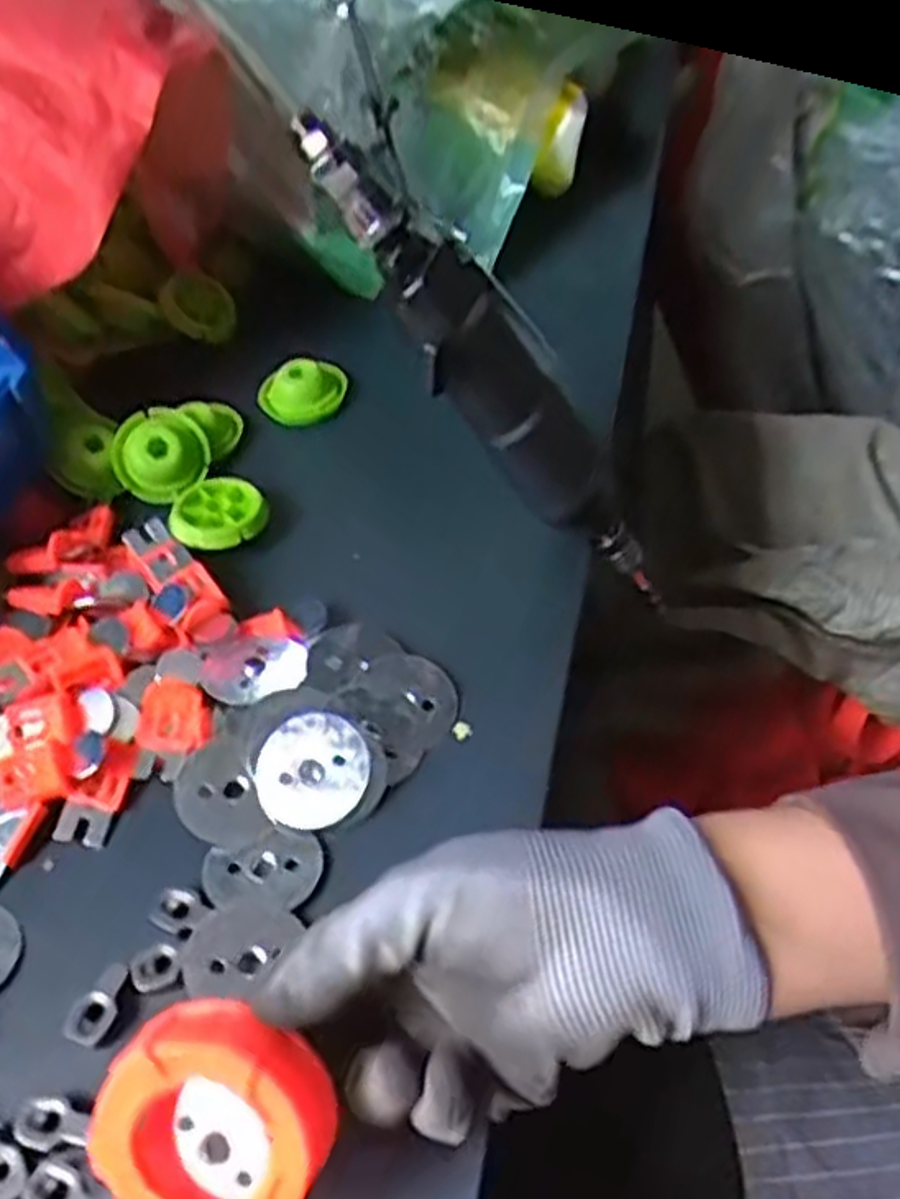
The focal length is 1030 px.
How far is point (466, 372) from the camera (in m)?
0.418
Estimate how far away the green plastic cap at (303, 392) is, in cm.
57.7
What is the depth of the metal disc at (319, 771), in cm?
41.7
